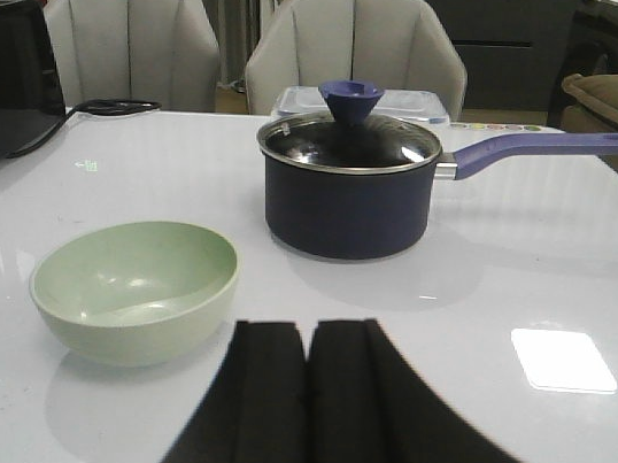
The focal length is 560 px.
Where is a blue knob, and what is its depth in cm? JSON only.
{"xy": [352, 94], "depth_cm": 49.8}
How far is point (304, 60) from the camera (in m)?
1.319
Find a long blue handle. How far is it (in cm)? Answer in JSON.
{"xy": [540, 147], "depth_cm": 50.6}
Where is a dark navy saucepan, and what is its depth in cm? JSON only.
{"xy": [352, 206], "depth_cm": 47.2}
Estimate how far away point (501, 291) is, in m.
0.468
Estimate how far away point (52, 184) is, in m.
0.645
